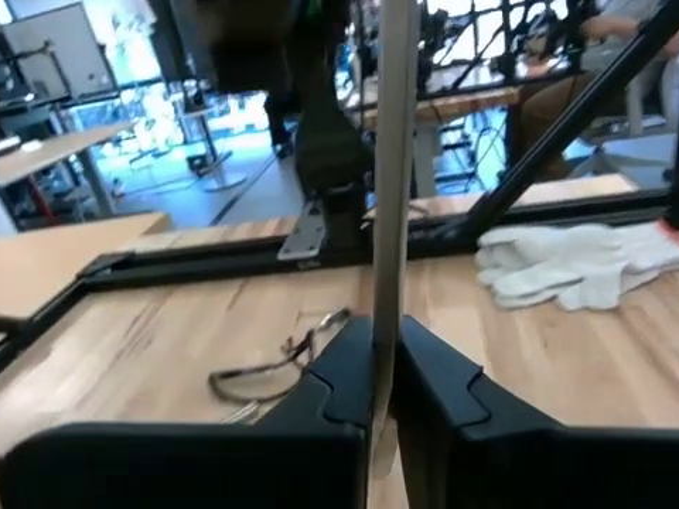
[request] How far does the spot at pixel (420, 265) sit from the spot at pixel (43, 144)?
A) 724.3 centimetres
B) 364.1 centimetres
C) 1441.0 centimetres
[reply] B
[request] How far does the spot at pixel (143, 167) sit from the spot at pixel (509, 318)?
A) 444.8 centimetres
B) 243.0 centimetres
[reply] A
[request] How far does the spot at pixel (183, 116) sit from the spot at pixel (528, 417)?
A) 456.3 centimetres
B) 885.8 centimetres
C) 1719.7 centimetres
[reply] A
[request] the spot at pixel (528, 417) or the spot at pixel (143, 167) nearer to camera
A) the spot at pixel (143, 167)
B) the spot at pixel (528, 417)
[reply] B
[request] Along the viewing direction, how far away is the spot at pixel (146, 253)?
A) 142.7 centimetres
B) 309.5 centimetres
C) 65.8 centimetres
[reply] C
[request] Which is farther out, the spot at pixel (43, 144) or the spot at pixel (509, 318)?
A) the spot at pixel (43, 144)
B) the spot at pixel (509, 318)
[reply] A
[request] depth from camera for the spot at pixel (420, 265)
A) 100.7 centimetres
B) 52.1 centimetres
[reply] B
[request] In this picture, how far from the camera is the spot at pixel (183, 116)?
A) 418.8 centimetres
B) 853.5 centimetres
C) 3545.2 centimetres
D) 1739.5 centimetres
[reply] A
